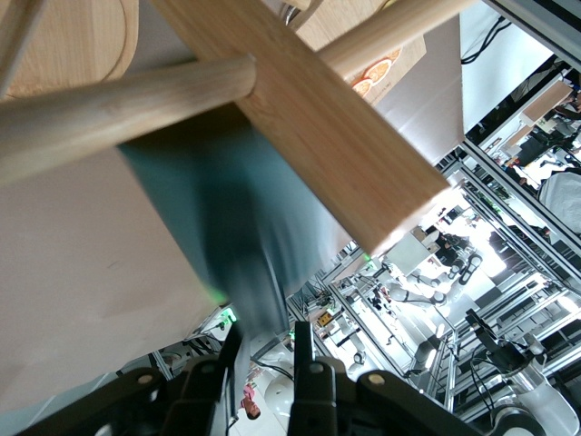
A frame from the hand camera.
* **nearer the camera, the spot at pixel x=40, y=373 or the spot at pixel x=180, y=310:** The spot at pixel x=40, y=373.
* **depth to the spot at pixel x=73, y=371:** 81 centimeters.
* **real distance the spot at pixel x=117, y=26 to the spot at pixel x=180, y=310:** 79 centimeters.
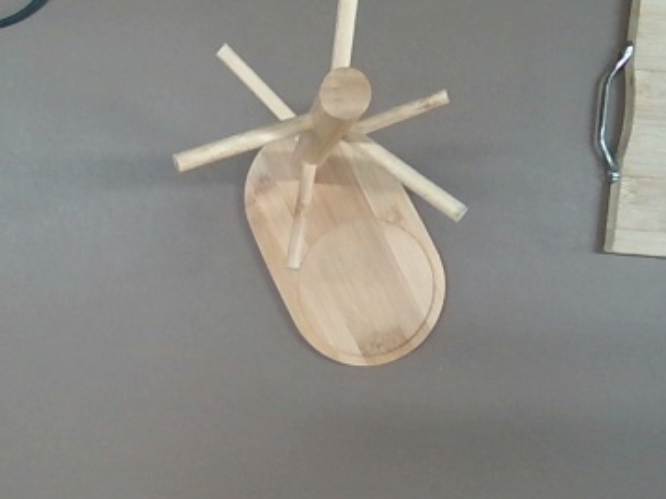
* **depth to the spot at pixel x=166, y=243:** 62 centimeters.
* **real distance the spot at pixel x=119, y=84 to the spot at pixel x=166, y=243:** 14 centimeters.
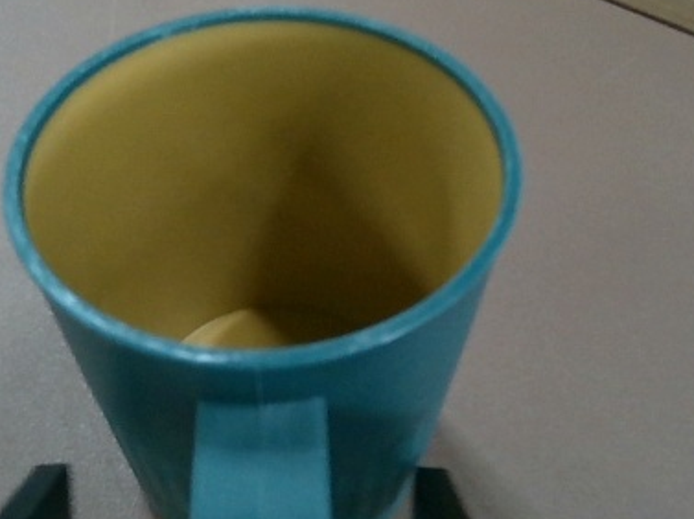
* **depth to the spot at pixel x=23, y=310:** 21 centimeters.
* **real distance the spot at pixel x=431, y=52 to the spot at pixel x=23, y=310:** 15 centimeters.
